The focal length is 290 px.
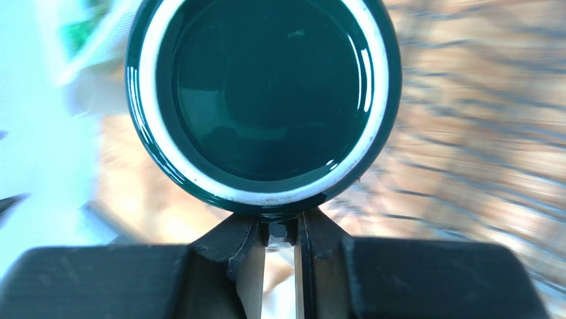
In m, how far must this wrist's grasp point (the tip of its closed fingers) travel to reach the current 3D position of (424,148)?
0.228

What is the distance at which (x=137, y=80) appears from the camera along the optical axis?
9.0cm

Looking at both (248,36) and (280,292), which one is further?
(280,292)

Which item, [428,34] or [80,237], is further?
[80,237]

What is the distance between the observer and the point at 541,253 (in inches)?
10.14

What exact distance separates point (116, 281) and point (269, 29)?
0.083 meters

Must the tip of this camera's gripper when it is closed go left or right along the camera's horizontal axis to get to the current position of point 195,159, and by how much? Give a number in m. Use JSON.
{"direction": "left", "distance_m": 0.028}

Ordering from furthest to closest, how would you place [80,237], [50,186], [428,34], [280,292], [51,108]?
1. [80,237]
2. [50,186]
3. [51,108]
4. [280,292]
5. [428,34]

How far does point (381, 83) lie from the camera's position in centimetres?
9.0

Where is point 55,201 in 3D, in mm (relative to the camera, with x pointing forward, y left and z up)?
(817, 649, -125)

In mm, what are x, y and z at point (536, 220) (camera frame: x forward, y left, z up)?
(258, -235, -57)

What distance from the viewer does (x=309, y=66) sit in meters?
0.094

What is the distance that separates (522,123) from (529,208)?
7.9cm

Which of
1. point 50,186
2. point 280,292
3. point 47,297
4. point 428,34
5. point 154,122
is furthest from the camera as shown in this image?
point 50,186

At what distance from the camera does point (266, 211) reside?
9.7 centimetres

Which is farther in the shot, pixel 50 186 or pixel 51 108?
pixel 50 186

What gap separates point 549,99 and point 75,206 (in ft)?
3.512

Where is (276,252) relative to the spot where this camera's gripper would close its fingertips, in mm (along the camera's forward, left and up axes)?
(293, 4, -129)

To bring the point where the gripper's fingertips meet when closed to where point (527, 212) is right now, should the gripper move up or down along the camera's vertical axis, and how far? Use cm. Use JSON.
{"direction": "down", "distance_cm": 3.2}

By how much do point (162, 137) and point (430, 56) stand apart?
30.6 centimetres

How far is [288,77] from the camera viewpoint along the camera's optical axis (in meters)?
0.095

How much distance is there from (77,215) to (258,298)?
1008mm

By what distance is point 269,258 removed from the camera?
0.451 meters

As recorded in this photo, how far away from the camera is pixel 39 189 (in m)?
0.782

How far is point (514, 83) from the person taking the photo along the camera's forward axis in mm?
262

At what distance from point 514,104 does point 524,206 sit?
0.095 meters

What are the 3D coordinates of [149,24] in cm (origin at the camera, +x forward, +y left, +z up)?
(8.6, 4.0, 4.1)
